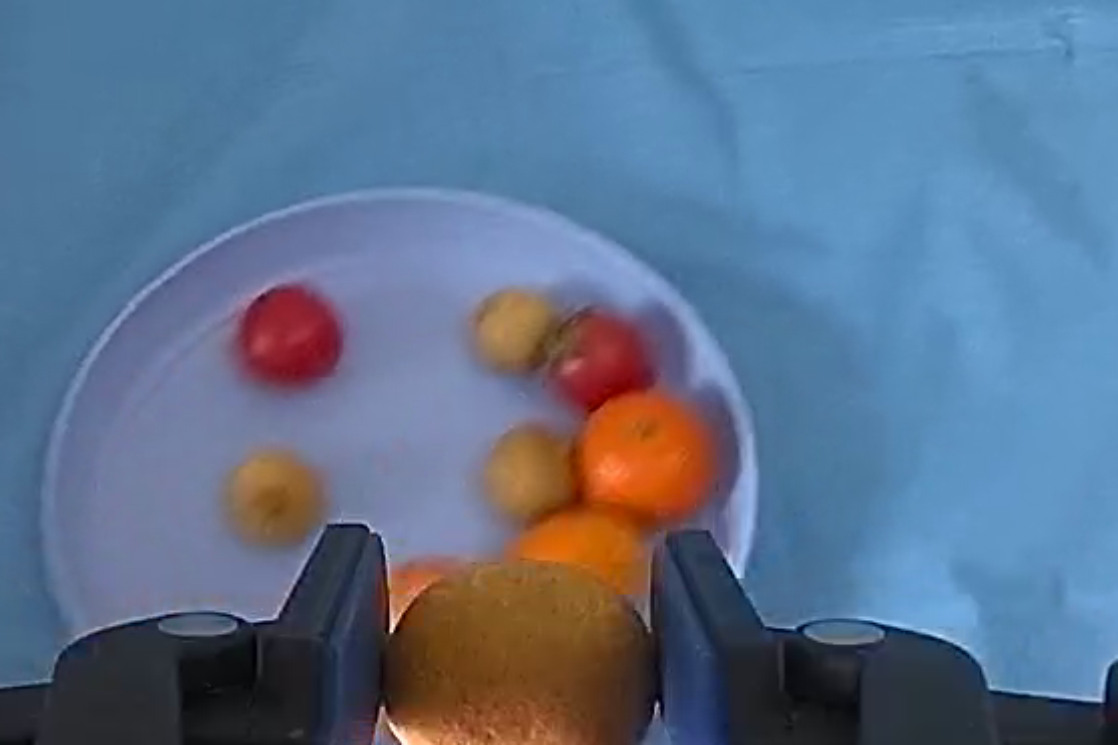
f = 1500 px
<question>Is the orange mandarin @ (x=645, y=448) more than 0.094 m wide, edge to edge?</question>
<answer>no</answer>
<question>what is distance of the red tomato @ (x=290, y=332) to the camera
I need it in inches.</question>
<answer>Approximately 17.0 in.</answer>
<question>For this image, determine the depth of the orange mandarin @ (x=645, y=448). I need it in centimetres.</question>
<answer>It's roughly 39.6 cm from the lens.</answer>
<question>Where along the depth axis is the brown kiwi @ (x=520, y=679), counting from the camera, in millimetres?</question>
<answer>I'd estimate 127 mm.</answer>
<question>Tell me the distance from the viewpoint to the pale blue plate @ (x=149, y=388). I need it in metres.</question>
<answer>That's 0.431 m.</answer>
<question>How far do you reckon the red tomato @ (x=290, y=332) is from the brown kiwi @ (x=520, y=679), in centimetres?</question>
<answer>I get 31.2 cm.</answer>
